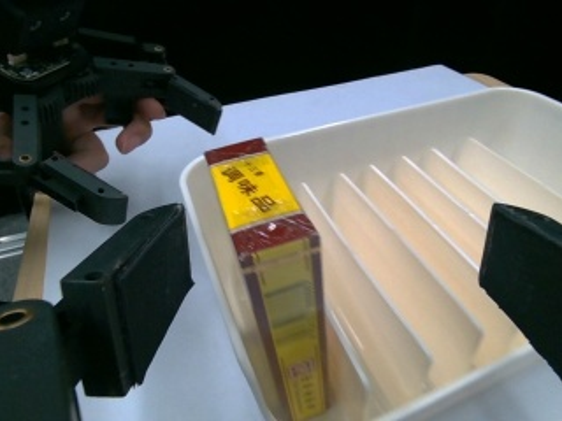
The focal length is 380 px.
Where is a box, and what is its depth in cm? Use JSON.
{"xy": [269, 255], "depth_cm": 10.5}
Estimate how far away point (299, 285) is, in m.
0.117
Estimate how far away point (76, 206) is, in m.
0.195
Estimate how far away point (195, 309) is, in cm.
23.8
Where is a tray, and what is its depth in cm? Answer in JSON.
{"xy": [543, 149], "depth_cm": 24.7}
